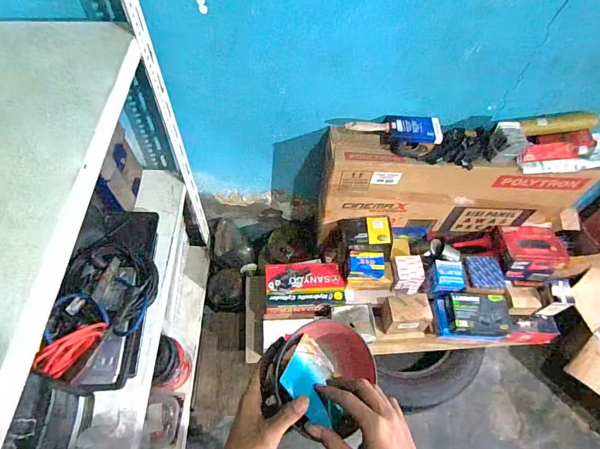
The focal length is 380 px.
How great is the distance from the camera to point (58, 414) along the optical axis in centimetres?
68.2

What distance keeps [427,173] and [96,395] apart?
1.071m

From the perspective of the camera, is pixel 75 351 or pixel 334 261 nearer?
pixel 75 351

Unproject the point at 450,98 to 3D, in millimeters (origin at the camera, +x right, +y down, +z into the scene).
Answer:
(435, -363, 1084)

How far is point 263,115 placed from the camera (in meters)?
1.179

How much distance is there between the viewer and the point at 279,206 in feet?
4.763

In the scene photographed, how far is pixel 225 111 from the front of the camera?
1.149 metres

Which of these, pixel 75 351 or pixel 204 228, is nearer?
pixel 75 351

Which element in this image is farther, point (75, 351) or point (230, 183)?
point (230, 183)

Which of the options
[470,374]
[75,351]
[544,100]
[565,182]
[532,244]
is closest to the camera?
[75,351]

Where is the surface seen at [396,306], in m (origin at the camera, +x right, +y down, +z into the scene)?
(0.302, 0.258, 1.181)

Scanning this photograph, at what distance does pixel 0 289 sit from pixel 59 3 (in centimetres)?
64.8

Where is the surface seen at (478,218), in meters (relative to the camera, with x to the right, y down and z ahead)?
(0.601, -0.022, 1.265)

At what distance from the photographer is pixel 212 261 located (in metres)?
1.498

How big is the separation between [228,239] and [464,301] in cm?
88.1

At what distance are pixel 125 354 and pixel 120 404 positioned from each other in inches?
4.22

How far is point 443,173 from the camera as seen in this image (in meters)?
1.193

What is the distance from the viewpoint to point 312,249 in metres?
1.469

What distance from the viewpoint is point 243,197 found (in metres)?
1.384

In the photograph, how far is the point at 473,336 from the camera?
1.203 metres

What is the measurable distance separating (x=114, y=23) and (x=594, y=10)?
1043 millimetres

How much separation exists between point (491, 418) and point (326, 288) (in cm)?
83.2

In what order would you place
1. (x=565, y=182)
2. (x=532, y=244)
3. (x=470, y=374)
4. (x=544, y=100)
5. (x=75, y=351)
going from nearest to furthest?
(x=75, y=351), (x=544, y=100), (x=565, y=182), (x=532, y=244), (x=470, y=374)
